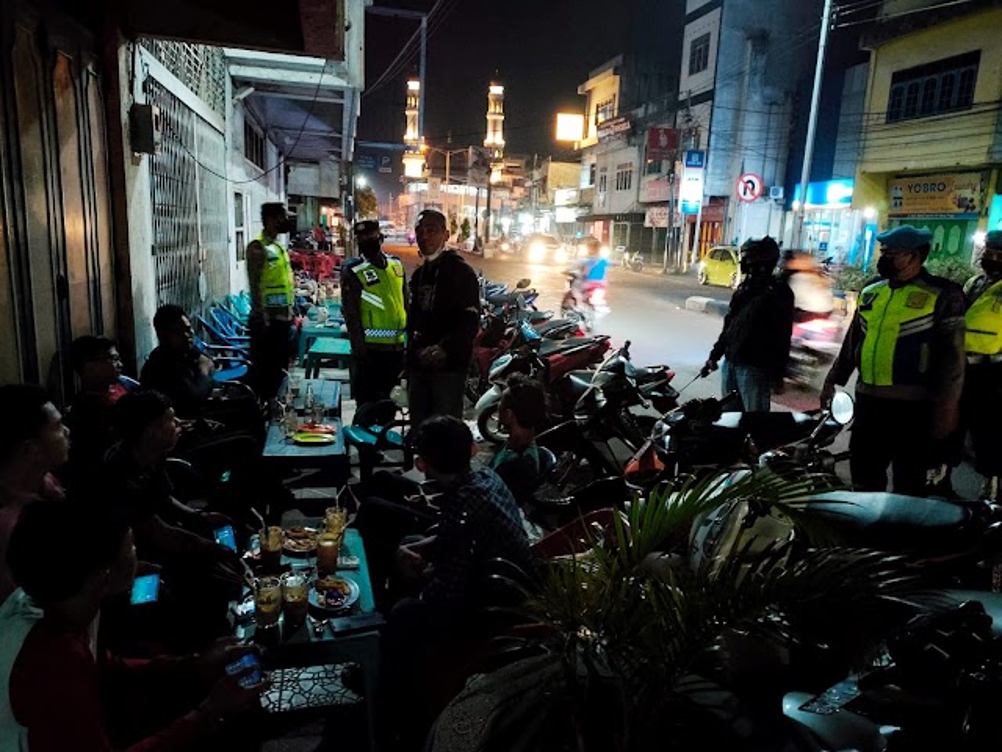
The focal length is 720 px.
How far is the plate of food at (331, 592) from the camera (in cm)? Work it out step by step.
Opposite edges: (309, 594), (360, 594)
Real span ≈ 19.9 cm
Apparent span = 360 - 309 = 51 px
Distance = focal length * real span / apparent span = 720 * 19.9 / 51 = 280.9 cm
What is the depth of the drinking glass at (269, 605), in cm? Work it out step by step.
Opposite edges: (268, 576), (268, 628)
Real span ≈ 18.8 cm
Apparent span = 628 - 576 = 52 px
Distance = focal length * real span / apparent span = 720 * 18.8 / 52 = 260.3 cm
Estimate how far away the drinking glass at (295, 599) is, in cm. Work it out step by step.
Opposite edges: (295, 573), (295, 625)
Real span ≈ 19.1 cm
Apparent span = 625 - 573 = 52 px
Distance = focal length * real span / apparent span = 720 * 19.1 / 52 = 264.5 cm
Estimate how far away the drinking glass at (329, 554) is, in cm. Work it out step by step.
Opposite edges: (328, 532), (327, 575)
Real span ≈ 18.2 cm
Apparent span = sqrt((328 - 327)^2 + (575 - 532)^2) = 43 px
Distance = focal length * real span / apparent span = 720 * 18.2 / 43 = 304.7 cm
